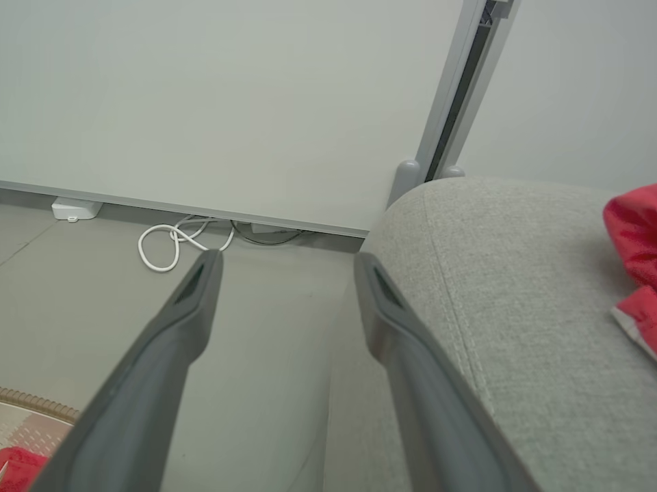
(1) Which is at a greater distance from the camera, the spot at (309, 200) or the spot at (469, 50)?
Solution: the spot at (309, 200)
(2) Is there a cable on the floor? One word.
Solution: Yes
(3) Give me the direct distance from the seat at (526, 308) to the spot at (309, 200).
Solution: 20.4 in
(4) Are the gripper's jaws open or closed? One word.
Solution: Open
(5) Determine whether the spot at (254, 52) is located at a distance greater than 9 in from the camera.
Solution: yep
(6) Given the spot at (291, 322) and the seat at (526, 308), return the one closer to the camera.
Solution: the seat at (526, 308)
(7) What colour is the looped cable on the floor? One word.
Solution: White
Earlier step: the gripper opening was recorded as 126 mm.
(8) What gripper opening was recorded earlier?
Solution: The recorded gripper opening was 126 mm.
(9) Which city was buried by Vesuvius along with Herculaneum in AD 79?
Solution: Pompeii was buried along with Herculaneum in AD 79.
